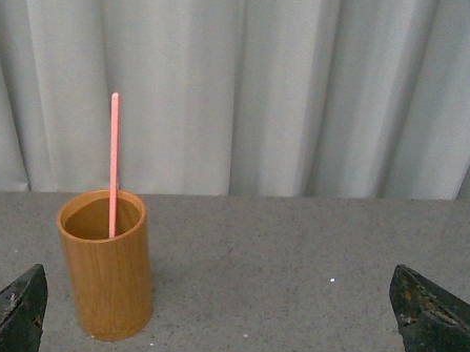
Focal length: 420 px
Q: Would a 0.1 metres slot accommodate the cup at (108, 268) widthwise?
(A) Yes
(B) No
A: A
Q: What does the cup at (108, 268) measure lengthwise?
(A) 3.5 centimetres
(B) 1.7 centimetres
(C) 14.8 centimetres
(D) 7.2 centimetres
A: C
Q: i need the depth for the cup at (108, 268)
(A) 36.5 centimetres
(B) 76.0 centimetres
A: A
